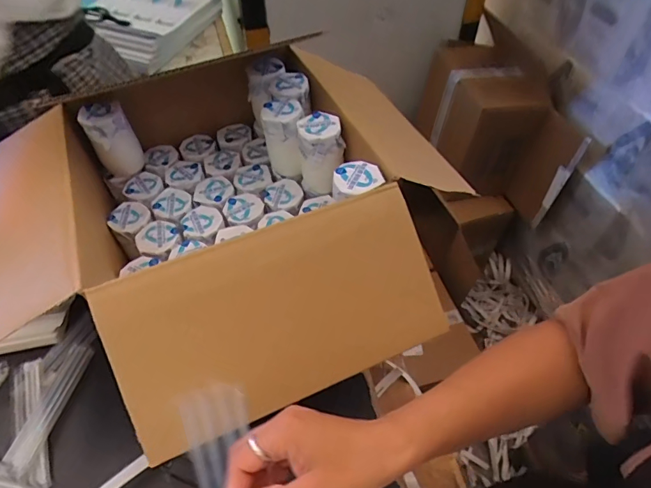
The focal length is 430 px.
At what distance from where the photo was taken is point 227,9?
1329 mm

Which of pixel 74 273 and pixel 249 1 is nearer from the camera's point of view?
pixel 74 273

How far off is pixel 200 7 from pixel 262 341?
954 mm

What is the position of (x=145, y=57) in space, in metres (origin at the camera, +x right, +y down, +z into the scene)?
(-0.388, -0.403, 0.936)

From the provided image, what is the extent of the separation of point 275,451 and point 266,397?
11.2cm

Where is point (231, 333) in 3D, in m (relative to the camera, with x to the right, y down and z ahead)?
(-0.087, 0.083, 0.403)

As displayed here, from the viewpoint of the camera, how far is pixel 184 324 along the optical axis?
390mm

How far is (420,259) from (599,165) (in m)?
0.88

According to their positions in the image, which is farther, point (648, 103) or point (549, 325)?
point (648, 103)

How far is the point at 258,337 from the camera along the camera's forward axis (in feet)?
1.34

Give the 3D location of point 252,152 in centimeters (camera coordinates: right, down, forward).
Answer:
(-10.9, -13.6, 64.2)

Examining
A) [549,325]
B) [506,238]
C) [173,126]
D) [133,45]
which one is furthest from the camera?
[506,238]

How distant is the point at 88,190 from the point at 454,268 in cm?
116.9

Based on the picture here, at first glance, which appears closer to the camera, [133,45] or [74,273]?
[74,273]

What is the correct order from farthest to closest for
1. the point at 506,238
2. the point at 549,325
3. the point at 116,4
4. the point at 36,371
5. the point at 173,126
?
the point at 506,238, the point at 116,4, the point at 173,126, the point at 36,371, the point at 549,325

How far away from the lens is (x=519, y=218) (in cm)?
130.7

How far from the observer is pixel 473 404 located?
0.33m

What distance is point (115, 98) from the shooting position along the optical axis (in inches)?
22.54

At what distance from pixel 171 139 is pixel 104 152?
0.11 metres

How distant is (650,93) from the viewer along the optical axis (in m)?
0.95

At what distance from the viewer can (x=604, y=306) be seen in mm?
334

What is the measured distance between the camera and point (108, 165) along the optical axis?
60.0 cm

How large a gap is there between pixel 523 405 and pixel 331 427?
157 mm
